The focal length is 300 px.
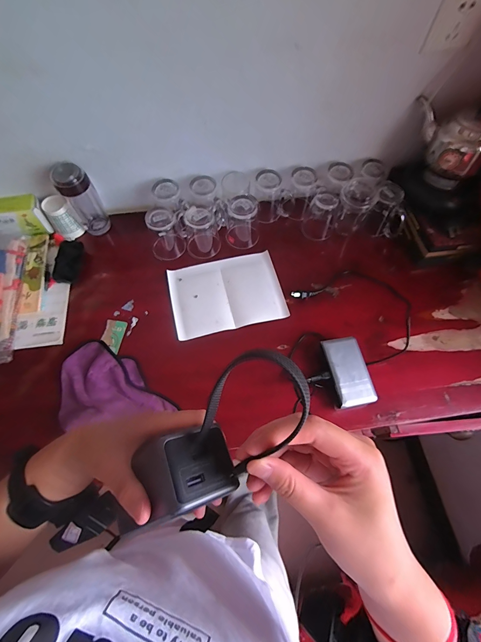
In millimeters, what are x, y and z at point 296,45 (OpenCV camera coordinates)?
(100, -493, 543)

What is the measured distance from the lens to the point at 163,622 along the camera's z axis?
211mm

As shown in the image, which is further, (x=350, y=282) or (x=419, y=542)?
(x=419, y=542)

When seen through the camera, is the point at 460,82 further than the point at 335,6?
Yes

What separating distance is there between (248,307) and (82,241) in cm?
43.3

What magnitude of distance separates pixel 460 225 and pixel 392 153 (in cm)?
22.5

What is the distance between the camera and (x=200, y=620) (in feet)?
0.738

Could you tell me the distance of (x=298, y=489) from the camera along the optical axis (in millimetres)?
179

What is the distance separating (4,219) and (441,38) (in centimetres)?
92.5

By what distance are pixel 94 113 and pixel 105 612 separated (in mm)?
720

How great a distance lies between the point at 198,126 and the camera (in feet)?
2.063

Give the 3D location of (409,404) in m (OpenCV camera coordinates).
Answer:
(0.322, 0.160, 0.577)

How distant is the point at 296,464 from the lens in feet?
0.705

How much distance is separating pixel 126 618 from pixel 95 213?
760 millimetres

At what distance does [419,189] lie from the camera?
709 millimetres

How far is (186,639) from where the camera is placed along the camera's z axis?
20.5 cm

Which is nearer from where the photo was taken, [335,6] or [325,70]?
[335,6]

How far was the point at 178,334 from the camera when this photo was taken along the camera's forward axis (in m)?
0.635

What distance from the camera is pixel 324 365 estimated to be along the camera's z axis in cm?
58.2

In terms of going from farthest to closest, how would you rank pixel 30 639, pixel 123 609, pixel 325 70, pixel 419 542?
pixel 419 542 > pixel 325 70 > pixel 123 609 > pixel 30 639

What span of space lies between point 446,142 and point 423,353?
0.422m

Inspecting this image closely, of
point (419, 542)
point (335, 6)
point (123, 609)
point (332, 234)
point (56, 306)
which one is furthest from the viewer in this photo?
point (419, 542)

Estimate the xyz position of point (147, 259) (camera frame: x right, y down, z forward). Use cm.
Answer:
(-22.1, -14.5, 71.9)
